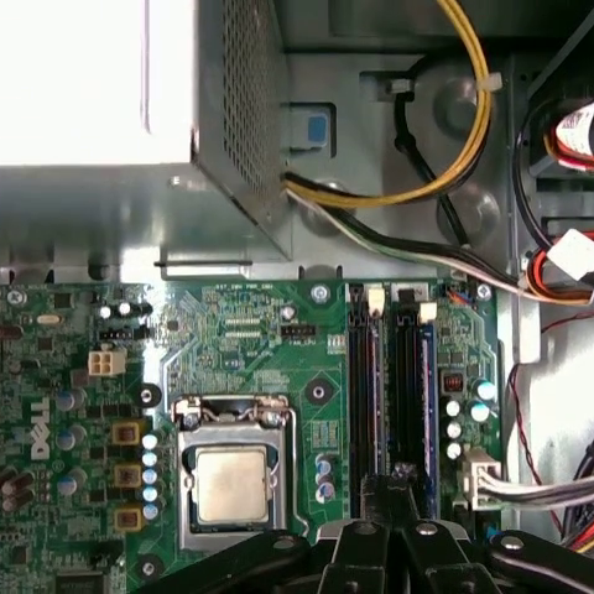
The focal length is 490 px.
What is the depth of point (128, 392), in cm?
21.3
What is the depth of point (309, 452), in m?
0.21
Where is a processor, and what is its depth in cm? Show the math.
Pixel: (235, 484)
Opposite edges: (229, 447), (229, 524)
Span in pixels = 524 - 447 = 77 px
Actual span: about 3.3 cm
Depth = focal length * actual span / span in pixels = 490 * 3.3 / 77 = 21.0 cm
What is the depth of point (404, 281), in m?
0.22
